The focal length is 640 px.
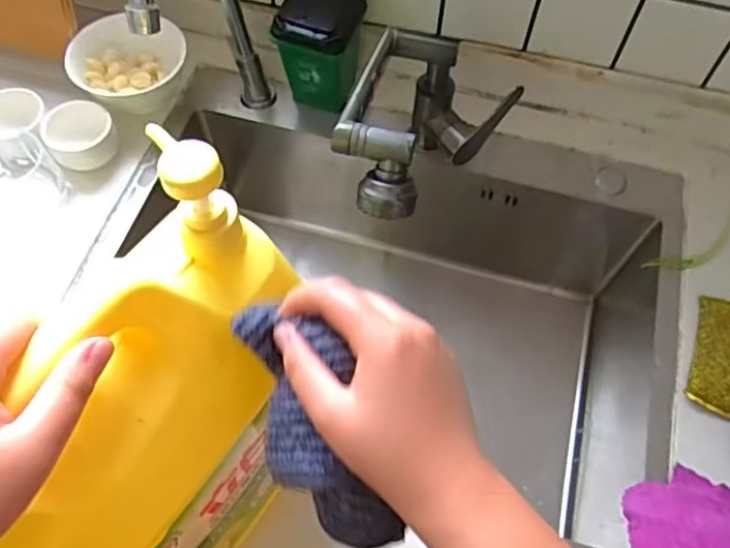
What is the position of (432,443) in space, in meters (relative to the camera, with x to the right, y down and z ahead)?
(0.031, 0.077, 0.293)

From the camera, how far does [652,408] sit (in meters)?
0.59

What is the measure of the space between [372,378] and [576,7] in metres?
0.52

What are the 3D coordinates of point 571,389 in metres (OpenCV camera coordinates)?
(0.252, 0.141, 0.781)

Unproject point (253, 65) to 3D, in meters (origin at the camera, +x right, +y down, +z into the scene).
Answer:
(-0.121, -0.226, 0.694)

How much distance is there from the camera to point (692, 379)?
0.59m

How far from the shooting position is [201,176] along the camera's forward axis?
0.994ft

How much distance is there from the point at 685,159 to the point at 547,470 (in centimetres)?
38.5

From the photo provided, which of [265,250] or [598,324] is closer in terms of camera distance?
[265,250]

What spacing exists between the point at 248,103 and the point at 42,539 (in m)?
0.55

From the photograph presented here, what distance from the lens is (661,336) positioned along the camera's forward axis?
620mm

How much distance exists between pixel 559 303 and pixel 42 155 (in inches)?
24.52

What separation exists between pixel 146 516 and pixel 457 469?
0.538ft

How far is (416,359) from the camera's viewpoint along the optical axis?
29.8 centimetres

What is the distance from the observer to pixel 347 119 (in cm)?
51.2

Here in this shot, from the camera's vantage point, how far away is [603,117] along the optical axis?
72.7cm

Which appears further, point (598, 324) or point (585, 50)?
point (598, 324)

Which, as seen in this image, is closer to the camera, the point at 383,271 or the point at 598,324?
the point at 598,324

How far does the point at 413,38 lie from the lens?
603mm

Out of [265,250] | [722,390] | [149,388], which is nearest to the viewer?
[149,388]

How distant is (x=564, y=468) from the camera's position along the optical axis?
0.73 meters

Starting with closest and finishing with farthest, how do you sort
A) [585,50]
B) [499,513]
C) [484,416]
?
[499,513] → [585,50] → [484,416]

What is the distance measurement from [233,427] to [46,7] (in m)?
0.53
